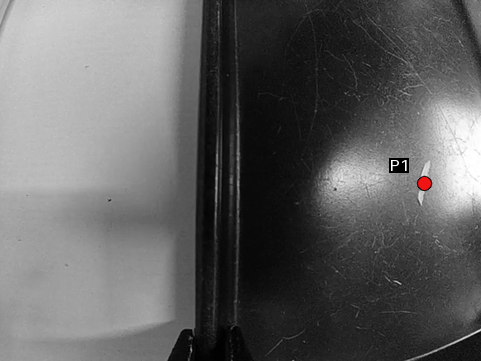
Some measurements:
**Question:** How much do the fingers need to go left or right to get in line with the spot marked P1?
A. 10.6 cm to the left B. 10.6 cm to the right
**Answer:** B

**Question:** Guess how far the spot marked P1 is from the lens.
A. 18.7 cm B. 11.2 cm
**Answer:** B

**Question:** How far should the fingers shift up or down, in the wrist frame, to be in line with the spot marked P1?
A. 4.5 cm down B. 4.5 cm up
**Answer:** B

